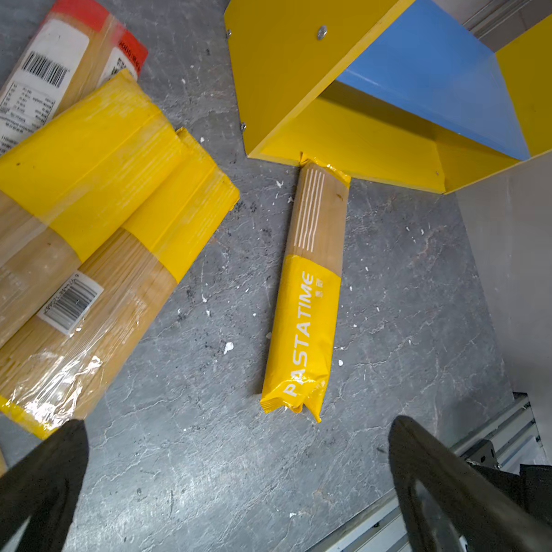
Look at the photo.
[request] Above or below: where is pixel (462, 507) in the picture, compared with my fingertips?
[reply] In the picture, pixel (462, 507) is below the fingertips.
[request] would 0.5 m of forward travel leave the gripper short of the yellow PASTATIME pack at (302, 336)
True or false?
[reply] false
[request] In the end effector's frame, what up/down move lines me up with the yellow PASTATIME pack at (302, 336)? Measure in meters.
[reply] The TCP, moving up or down in the gripper's own frame to center on the yellow PASTATIME pack at (302, 336), needs to go 0.120 m down.
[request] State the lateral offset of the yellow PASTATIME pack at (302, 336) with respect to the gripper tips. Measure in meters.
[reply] For the yellow PASTATIME pack at (302, 336): 0.068 m right.
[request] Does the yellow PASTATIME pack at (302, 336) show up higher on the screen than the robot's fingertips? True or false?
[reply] True.
